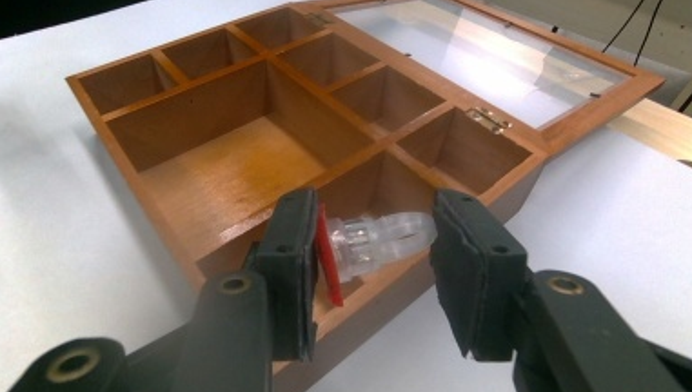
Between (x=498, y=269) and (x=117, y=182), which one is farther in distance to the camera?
(x=117, y=182)

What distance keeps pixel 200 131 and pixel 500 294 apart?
0.869 ft

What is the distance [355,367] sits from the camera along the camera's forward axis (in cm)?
19.5

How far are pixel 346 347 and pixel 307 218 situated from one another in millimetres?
128

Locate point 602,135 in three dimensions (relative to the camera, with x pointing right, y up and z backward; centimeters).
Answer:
(20.2, 4.8, -31.2)

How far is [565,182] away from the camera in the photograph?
0.278m

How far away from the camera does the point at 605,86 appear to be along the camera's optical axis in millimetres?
311

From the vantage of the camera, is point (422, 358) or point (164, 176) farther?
point (164, 176)

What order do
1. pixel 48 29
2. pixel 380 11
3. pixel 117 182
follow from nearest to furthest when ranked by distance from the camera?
pixel 117 182 → pixel 380 11 → pixel 48 29

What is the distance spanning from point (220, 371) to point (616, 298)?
240mm

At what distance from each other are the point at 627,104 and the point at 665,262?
0.384 ft

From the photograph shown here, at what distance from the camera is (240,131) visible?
308 millimetres

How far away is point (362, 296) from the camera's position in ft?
0.540

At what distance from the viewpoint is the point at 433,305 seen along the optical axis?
0.709 ft

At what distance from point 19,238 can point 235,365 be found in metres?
0.271

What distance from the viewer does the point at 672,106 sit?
1.256 metres

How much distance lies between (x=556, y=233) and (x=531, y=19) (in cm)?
147.6

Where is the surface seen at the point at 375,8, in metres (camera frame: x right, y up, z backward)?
(0.029, 0.189, -0.396)

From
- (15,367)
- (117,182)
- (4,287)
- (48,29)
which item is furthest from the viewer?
(48,29)

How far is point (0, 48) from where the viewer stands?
0.396 metres

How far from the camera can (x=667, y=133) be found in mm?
348

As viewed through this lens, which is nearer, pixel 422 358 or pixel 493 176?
pixel 422 358

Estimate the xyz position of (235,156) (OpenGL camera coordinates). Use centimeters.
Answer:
(-8.1, 2.9, -28.9)
